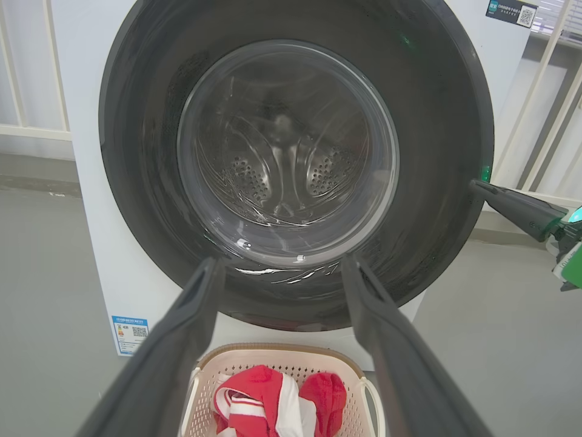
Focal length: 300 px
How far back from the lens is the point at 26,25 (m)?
Roughly 1.078 metres.

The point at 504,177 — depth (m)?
Roughly 1.324 metres.

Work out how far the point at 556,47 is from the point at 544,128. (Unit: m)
Roughly 0.315 metres.

